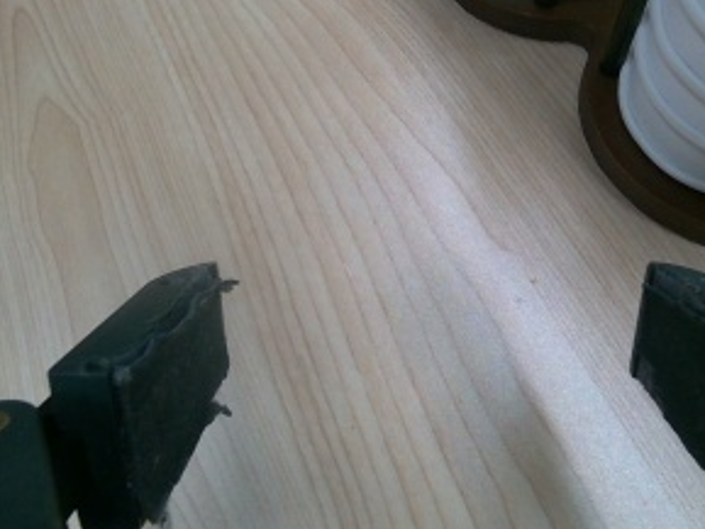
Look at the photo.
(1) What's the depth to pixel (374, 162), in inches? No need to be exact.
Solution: 7
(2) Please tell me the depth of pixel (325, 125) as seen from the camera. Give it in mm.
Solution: 198
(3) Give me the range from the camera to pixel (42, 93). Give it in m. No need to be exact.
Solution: 0.23
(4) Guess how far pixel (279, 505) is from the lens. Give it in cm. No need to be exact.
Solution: 15
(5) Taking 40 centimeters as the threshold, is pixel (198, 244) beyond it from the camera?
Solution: No.
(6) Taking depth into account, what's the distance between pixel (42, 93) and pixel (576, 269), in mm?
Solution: 221
